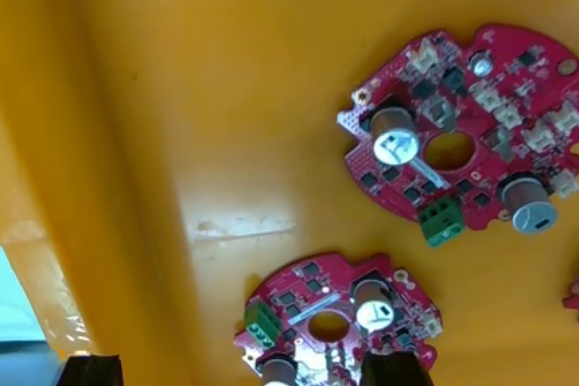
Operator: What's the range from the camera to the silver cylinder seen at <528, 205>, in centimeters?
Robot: 19.5
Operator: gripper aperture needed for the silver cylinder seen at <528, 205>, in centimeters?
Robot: 1.5
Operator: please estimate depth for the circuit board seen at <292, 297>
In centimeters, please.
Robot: 24.1
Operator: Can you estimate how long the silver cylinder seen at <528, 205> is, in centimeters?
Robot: 2.2
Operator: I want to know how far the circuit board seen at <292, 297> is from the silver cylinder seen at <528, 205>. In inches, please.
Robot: 4.2
